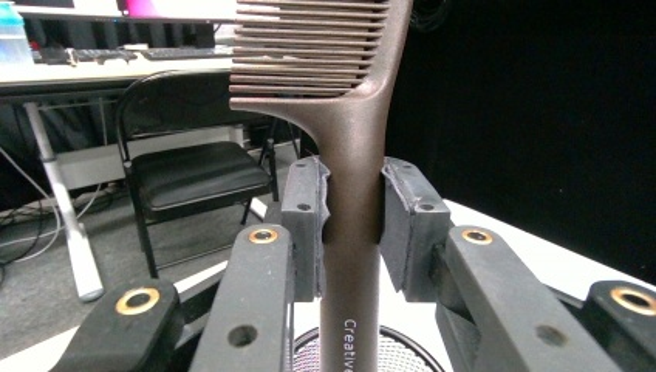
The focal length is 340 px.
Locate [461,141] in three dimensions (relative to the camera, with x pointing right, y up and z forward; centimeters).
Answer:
(46.6, 15.5, 117.0)

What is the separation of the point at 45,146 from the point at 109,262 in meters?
0.47

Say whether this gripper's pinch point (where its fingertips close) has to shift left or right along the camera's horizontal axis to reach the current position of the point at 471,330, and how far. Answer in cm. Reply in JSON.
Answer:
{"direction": "right", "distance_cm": 2.0}

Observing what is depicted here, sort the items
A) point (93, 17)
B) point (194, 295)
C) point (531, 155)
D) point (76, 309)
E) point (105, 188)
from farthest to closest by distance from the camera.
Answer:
point (105, 188) > point (93, 17) > point (76, 309) > point (531, 155) > point (194, 295)

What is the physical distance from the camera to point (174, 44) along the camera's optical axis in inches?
62.94

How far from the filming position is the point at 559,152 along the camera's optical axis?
91.7 cm

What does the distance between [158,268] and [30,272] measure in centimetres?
46.3

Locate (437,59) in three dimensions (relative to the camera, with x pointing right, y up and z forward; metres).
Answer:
(0.390, 0.453, 1.199)

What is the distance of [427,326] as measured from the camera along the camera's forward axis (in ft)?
1.01

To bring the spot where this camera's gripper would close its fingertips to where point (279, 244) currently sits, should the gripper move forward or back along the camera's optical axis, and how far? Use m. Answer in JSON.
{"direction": "back", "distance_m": 0.040}

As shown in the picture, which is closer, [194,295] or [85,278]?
[194,295]

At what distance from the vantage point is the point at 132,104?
0.78 metres

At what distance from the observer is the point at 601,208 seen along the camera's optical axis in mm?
859

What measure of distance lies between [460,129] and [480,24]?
333 millimetres

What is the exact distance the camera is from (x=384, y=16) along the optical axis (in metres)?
0.09

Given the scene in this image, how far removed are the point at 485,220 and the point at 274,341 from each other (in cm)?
48.4

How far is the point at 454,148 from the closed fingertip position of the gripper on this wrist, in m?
1.18

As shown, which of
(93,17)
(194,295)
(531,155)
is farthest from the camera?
(93,17)

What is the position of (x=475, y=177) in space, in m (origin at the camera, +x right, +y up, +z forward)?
(0.507, 0.030, 1.151)

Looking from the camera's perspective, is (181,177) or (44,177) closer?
(181,177)

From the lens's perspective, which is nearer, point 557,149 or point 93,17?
point 557,149

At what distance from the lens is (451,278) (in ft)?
0.24

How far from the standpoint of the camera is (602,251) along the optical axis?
0.88 m

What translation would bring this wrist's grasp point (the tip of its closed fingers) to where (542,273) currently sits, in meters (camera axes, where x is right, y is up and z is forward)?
(0.235, -0.098, 0.269)

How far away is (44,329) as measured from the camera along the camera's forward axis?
100.4 cm

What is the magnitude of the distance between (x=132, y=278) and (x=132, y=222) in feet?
1.29

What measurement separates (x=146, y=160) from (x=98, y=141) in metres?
0.62
